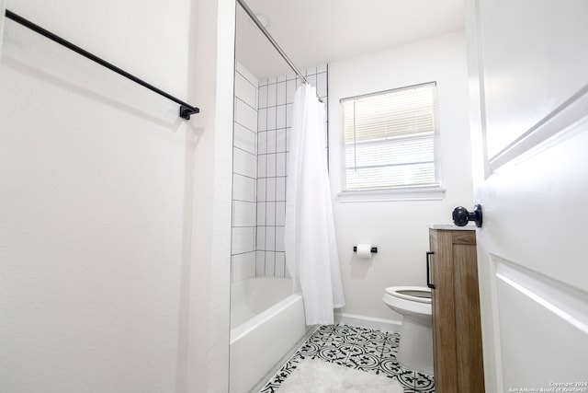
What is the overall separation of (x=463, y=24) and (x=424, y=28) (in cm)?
28

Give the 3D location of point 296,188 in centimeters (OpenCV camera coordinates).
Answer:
(2, -6, 205)

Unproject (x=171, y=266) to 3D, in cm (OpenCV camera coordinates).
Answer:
(-46, 26, 99)

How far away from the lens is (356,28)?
205 centimetres

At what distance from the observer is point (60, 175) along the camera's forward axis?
692mm

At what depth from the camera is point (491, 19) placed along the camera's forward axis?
528 mm

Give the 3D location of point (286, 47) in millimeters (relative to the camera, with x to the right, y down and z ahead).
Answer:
(-68, -1305, 2303)

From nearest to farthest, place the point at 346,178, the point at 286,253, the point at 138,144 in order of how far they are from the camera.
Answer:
the point at 138,144, the point at 286,253, the point at 346,178

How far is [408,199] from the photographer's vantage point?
2.16 m

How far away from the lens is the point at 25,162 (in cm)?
63

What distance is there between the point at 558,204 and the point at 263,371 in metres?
1.54

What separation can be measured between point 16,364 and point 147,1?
113 centimetres

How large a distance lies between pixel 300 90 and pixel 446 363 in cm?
196

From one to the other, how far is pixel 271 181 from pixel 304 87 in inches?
36.6

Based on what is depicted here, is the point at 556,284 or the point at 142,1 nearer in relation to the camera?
the point at 556,284

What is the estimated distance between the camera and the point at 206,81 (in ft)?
3.59

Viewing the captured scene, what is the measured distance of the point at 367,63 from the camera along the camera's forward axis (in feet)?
7.80

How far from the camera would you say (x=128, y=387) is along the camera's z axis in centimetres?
83

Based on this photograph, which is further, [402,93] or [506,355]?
[402,93]

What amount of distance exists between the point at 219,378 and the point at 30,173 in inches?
37.2

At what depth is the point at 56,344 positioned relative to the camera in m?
0.68

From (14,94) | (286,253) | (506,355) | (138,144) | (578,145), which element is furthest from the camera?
(286,253)
